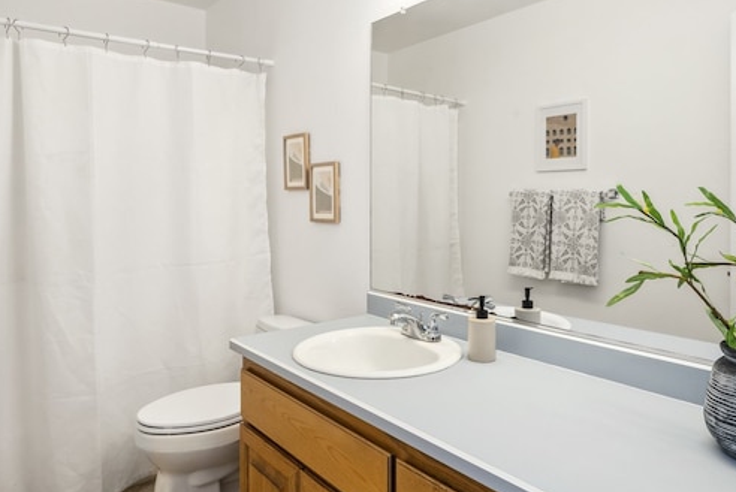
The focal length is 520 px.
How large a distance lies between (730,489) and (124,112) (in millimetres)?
2275

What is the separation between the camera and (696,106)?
109 centimetres

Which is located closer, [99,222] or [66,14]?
[99,222]

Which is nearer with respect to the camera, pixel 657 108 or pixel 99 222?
pixel 657 108

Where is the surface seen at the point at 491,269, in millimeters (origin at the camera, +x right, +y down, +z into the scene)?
(371, 71, 1545)

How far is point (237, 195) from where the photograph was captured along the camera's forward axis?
2.43 metres

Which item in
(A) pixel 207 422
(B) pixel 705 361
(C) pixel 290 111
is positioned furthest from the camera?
(C) pixel 290 111

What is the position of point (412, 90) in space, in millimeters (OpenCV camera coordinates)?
(153, -534, 1774)

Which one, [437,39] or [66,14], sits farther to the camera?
[66,14]

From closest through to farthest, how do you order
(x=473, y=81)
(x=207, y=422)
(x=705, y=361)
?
1. (x=705, y=361)
2. (x=473, y=81)
3. (x=207, y=422)

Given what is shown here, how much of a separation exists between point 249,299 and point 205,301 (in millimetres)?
200

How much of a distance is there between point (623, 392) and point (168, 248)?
1.86 meters

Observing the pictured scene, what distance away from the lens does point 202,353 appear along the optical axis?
7.81 ft

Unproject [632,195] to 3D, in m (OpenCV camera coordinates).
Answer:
(0.62, -0.12, 1.20)

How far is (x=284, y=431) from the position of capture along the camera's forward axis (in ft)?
4.49

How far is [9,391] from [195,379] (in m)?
0.68

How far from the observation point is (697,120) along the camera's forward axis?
1.09 m

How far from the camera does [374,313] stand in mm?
1972

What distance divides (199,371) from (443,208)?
4.59 ft

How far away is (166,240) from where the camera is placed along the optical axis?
228 cm

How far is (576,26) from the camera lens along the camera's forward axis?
129 cm

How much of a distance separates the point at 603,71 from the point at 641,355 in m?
0.68

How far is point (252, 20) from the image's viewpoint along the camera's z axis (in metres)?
2.65
